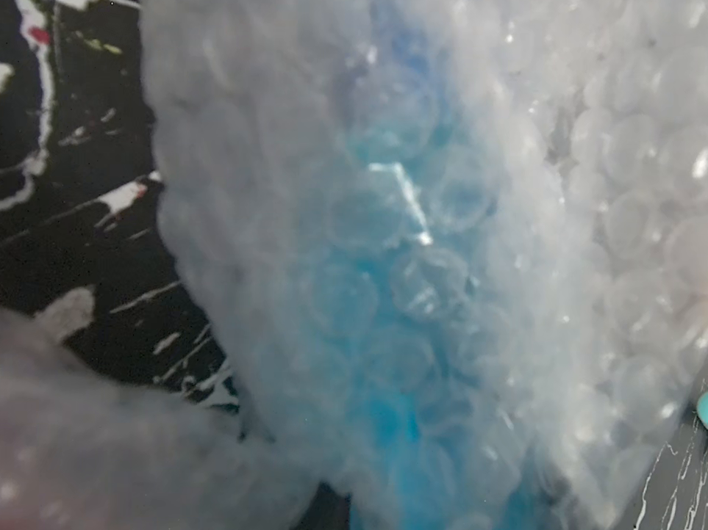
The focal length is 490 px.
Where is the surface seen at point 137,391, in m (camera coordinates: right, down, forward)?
(-0.041, 0.022, 0.109)

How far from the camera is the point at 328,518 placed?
8.3 cm

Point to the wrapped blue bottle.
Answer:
[390,238]

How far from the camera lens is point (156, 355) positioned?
11.0cm

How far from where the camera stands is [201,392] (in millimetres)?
117

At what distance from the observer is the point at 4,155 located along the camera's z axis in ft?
0.299

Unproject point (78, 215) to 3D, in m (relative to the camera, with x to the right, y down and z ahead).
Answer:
(-0.048, -0.009, 0.099)

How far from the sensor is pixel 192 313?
11.4cm

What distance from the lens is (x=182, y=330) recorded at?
0.370 ft

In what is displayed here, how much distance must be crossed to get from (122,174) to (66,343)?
0.030 m

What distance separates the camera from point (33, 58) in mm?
91

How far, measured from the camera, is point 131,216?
10.4 centimetres
